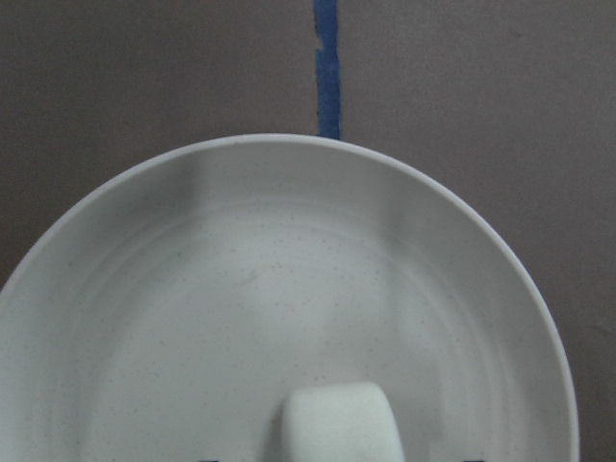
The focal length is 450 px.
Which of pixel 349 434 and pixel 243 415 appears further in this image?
pixel 243 415

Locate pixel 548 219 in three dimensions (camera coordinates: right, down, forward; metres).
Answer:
(0.096, -0.005, 0.179)

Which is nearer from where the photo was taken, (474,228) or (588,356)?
(474,228)

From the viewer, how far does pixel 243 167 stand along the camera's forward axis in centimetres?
15.7

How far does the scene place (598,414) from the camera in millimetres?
171

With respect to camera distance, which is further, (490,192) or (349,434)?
(490,192)

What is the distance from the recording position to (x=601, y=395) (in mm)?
172

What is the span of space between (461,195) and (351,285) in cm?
5.7

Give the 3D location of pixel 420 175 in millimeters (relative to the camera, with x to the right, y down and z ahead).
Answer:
(38, -20, 151)

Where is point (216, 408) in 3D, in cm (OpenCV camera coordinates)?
(-3.4, 6.4, 16.4)

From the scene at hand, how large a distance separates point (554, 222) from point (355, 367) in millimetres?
98

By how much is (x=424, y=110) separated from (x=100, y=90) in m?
0.13

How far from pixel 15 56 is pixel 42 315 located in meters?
0.11

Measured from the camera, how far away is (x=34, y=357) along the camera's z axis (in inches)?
6.07

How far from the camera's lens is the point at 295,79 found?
0.18m

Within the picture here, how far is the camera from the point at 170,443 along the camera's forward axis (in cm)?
16.3

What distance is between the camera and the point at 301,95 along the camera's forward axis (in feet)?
0.60

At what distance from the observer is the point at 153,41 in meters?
0.18

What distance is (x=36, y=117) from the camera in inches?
7.01

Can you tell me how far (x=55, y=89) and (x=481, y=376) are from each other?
0.654 feet

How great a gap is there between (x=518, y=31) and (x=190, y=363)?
189 millimetres
